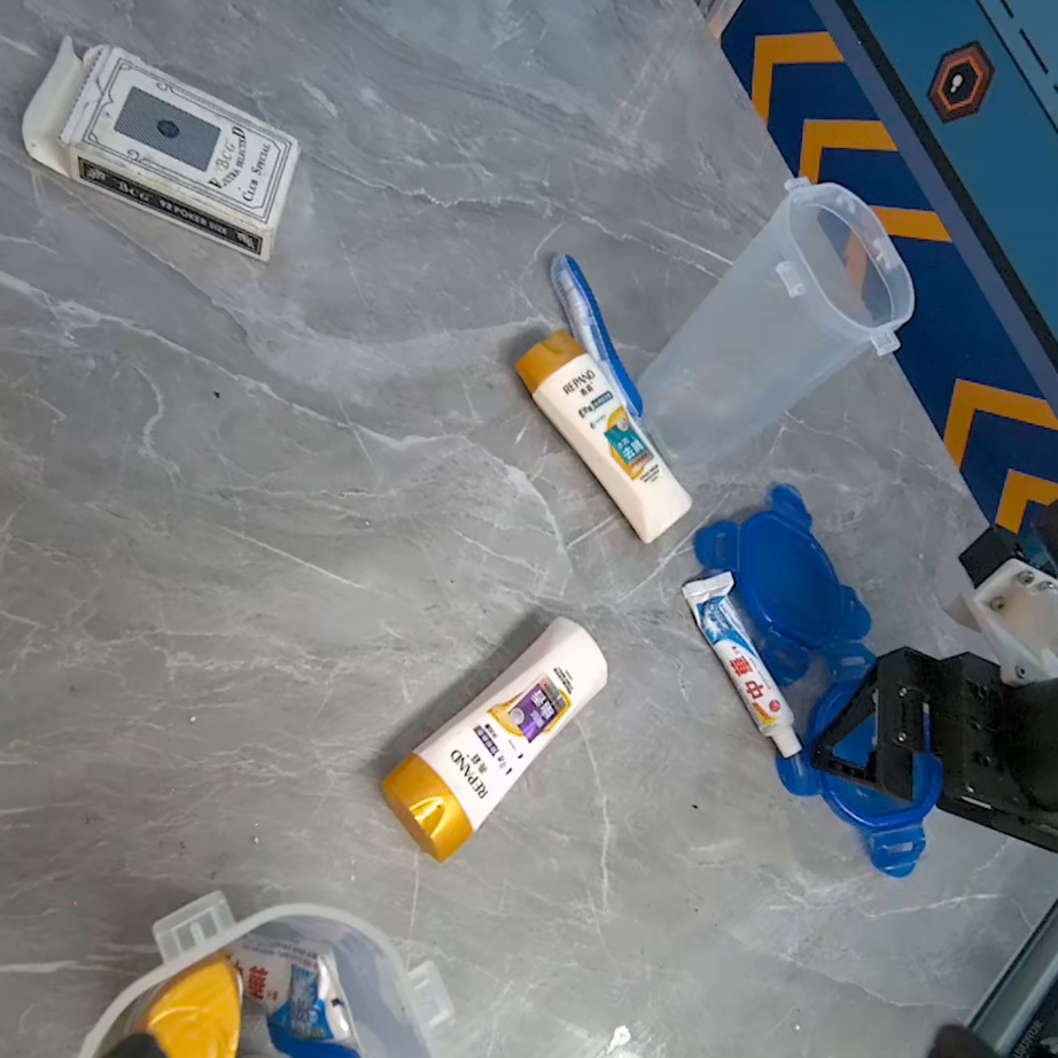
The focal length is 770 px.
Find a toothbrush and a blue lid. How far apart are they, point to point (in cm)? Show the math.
Toothbrush: at (580, 305), depth ≈ 45.8 cm
Blue lid: at (801, 606), depth ≈ 46.8 cm
Difference across the image ≈ 21.4 cm
Depth difference = 46.8 - 45.8 = 1.0 cm
Straight-line distance = √(difference across the image² + depth difference²) = √(21.4² + 1.0²) = 21.4 cm
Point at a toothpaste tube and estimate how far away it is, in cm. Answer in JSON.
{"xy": [717, 615], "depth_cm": 43.6}
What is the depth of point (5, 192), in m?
0.340
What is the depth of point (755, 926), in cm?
39.9
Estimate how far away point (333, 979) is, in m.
0.209
